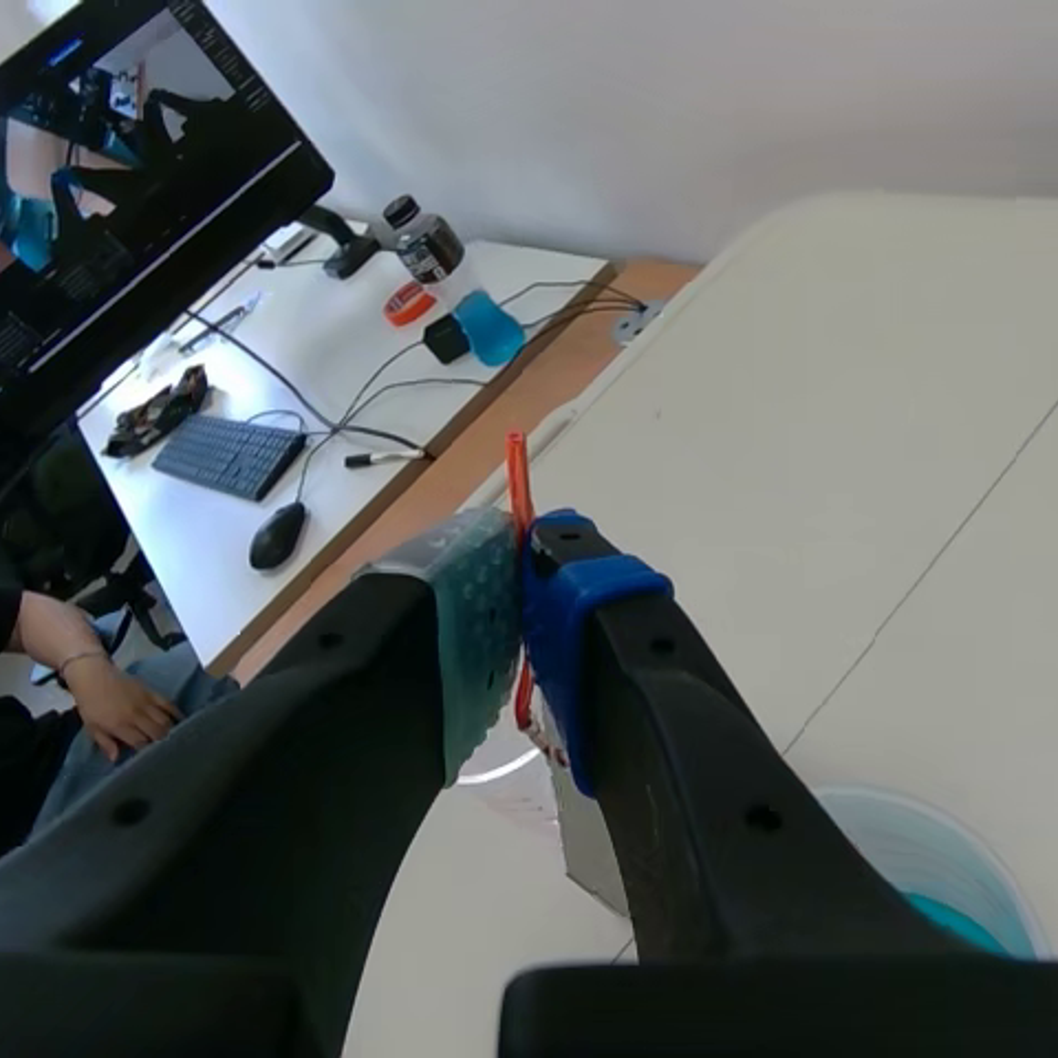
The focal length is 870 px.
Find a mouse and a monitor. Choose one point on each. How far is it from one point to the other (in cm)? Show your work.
Mouse: pixel (276, 538), depth ≈ 105.4 cm
Monitor: pixel (100, 177), depth ≈ 121.2 cm
Gap in the image plane ≈ 60.2 cm
Depth gap = 121.2 - 105.4 = 15.8 cm
Total distance = √(gap in the image plane² + depth gap²) = √(60.2² + 15.8²) = 62.2 cm
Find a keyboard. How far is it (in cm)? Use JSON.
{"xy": [212, 452], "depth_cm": 134.2}
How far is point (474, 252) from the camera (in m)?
1.361
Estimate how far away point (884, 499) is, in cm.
39.0
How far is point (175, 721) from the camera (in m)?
1.208
